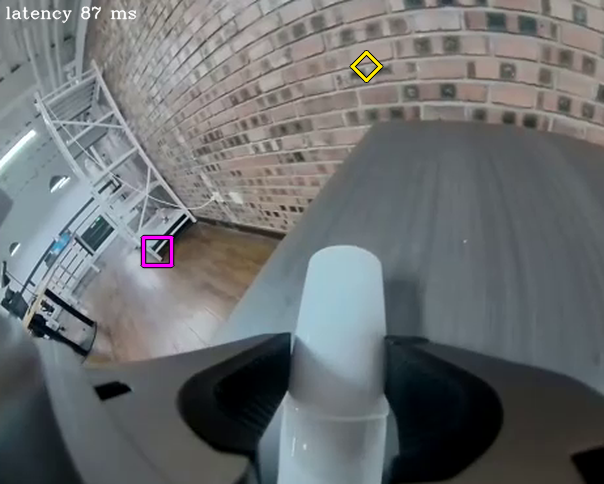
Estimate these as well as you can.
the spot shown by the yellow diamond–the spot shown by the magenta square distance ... 236.6 centimetres.
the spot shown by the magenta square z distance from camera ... 191.9 centimetres.
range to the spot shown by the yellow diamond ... 40.3 centimetres.
